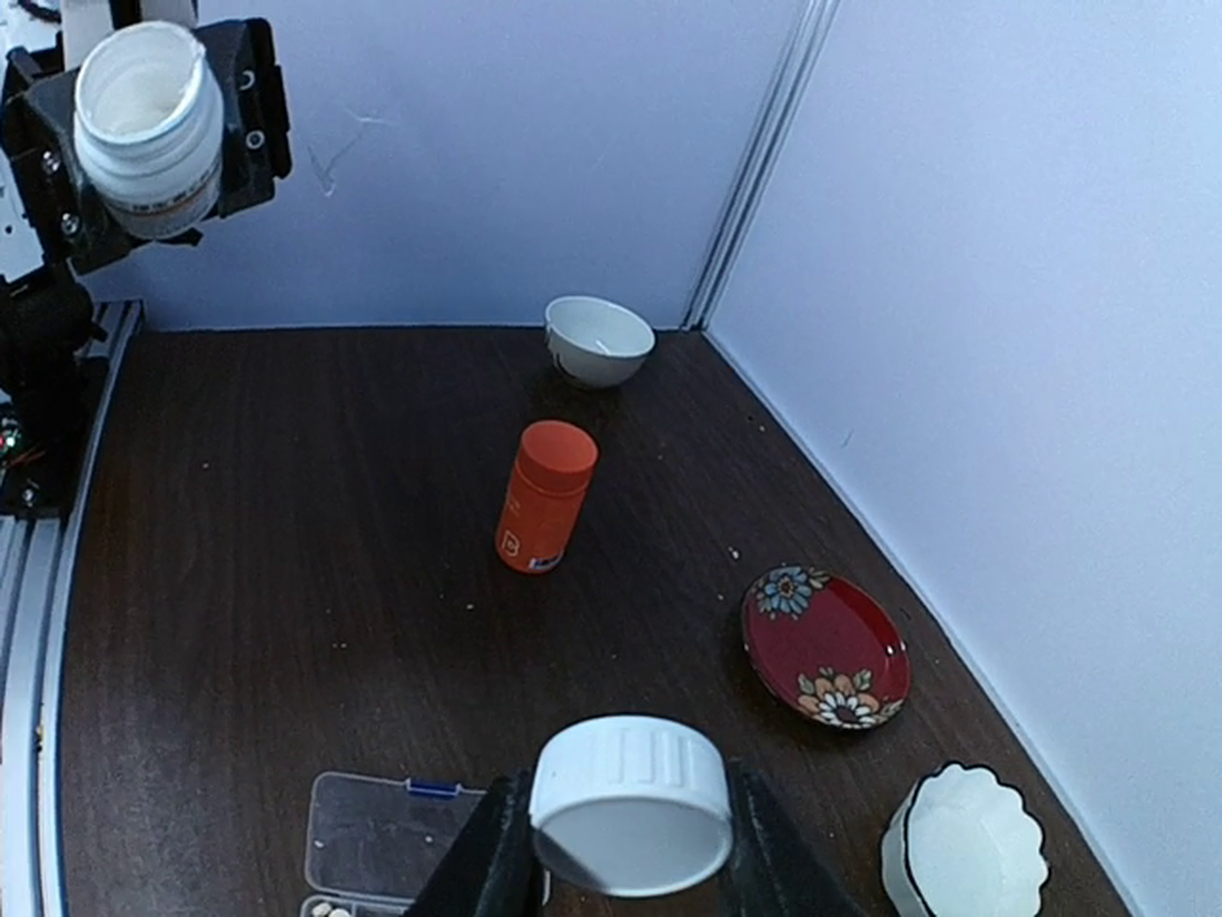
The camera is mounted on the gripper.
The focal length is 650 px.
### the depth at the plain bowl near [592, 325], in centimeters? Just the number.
69.8

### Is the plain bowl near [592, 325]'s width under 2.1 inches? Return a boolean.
False

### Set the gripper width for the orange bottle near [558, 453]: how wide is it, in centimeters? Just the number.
4.9

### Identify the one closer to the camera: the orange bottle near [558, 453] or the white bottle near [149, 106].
white bottle

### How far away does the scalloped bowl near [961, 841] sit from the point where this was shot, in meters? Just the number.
0.370

